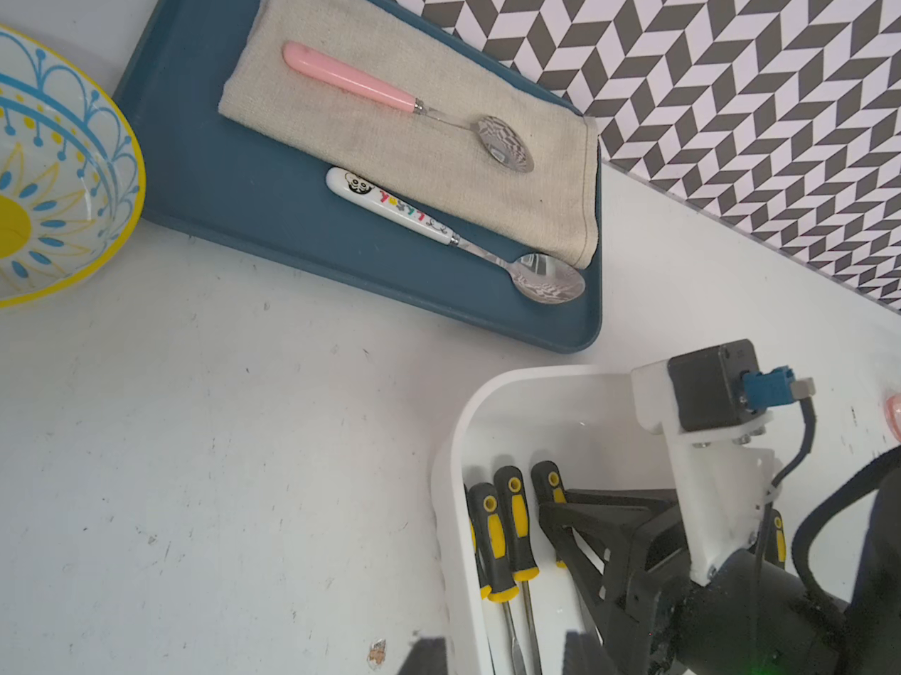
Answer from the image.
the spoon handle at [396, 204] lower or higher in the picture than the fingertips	higher
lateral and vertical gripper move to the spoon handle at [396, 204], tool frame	left by 5.0 centimeters and up by 3.5 centimeters
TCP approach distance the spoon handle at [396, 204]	27.6 centimeters
